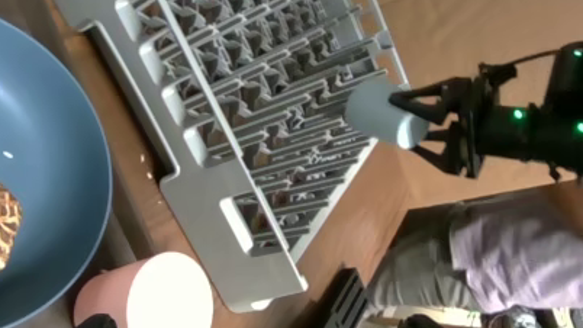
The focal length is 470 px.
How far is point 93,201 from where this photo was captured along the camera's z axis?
0.338 meters

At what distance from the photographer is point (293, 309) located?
575mm

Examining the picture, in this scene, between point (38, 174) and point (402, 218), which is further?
point (402, 218)

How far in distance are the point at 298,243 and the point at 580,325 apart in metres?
2.514

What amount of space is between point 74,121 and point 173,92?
0.289 feet

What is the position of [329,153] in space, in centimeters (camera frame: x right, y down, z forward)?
(5.4, -1.5, 67.9)

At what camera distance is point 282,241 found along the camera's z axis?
0.420 m

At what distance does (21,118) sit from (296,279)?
266 millimetres

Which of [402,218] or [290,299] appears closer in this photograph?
[290,299]

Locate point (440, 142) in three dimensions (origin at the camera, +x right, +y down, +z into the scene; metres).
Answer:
(0.188, -0.027, 0.614)

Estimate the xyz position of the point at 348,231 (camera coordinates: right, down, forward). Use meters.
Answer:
(0.087, 0.105, 0.737)

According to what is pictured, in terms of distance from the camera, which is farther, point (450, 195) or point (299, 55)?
point (450, 195)

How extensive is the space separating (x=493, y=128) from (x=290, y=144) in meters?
0.243

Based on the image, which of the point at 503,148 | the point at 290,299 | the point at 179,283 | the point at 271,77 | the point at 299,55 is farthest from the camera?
the point at 299,55

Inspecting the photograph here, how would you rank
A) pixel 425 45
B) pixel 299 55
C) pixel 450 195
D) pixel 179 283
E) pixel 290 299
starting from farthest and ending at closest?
1. pixel 450 195
2. pixel 425 45
3. pixel 299 55
4. pixel 290 299
5. pixel 179 283

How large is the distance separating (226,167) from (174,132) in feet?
0.182

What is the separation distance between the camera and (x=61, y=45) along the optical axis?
38.6cm

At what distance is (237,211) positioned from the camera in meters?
0.436

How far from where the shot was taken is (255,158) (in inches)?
21.85

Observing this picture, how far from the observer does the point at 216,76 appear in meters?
0.536

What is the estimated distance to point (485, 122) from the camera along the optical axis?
1.700 ft

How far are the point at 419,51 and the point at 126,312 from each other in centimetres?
75.1

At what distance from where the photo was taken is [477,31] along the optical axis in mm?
830
